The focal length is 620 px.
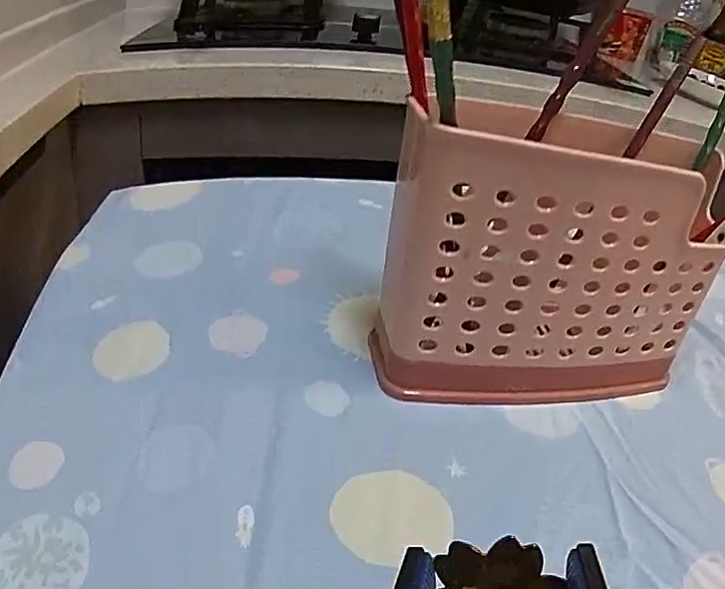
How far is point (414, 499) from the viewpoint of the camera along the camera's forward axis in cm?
26.0

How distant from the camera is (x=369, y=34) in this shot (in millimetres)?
810

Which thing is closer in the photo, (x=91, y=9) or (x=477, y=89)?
(x=477, y=89)

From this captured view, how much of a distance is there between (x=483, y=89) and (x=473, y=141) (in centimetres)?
50.7

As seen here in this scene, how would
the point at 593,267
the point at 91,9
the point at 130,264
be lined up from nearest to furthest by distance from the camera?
the point at 593,267 → the point at 130,264 → the point at 91,9

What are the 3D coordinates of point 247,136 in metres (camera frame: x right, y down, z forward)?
(-0.144, -0.194, 0.728)

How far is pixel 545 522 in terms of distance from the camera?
0.253 m

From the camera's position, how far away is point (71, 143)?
68.7 centimetres

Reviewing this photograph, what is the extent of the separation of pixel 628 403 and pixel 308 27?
74.6 centimetres

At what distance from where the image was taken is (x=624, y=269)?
285 millimetres

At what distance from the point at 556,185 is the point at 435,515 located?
15.3 cm

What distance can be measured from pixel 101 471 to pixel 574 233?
0.806 ft

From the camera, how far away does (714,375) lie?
35.5cm

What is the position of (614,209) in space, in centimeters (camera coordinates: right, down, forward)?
(11.4, -4.2, 26.6)

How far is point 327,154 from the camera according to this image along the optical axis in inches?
29.54

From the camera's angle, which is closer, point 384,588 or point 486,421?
point 384,588

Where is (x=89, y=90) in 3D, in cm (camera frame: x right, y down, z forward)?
(-33.6, -25.2, 66.3)

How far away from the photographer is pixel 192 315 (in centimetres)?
36.0

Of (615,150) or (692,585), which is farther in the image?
(615,150)

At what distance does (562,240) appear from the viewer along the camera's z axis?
0.269 metres

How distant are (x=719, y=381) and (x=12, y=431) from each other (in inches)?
16.64

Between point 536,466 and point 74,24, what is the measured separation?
0.991 m

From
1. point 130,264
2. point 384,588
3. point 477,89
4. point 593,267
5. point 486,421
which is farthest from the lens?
point 477,89
